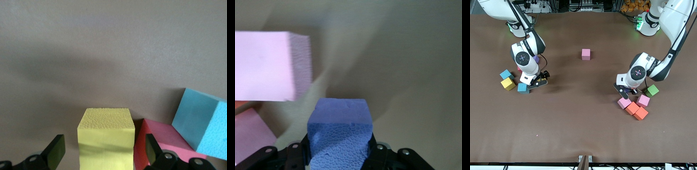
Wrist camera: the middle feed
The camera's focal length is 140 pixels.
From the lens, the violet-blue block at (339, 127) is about 11.9cm away.
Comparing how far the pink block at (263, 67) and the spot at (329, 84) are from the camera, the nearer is the pink block at (263, 67).
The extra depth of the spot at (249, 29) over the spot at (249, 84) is 4.2cm.
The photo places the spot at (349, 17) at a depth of 16.2cm.
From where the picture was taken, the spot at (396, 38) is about 16.9cm away.
